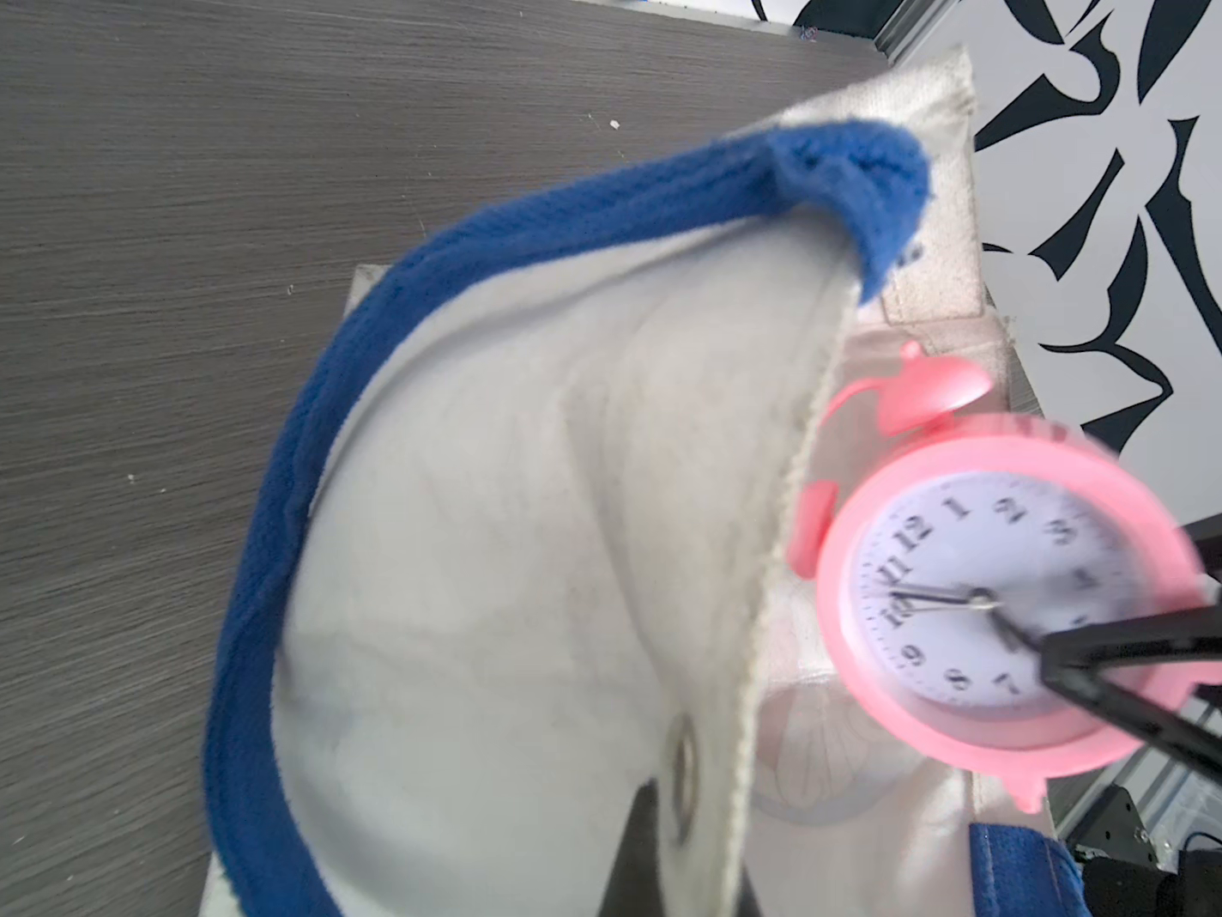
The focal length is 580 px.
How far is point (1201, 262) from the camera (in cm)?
52.8
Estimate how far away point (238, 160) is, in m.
0.31
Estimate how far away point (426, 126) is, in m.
0.37
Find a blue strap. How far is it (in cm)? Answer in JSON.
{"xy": [1026, 877], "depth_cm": 20.4}
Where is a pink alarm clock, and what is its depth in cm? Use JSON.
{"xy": [998, 538], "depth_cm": 16.7}
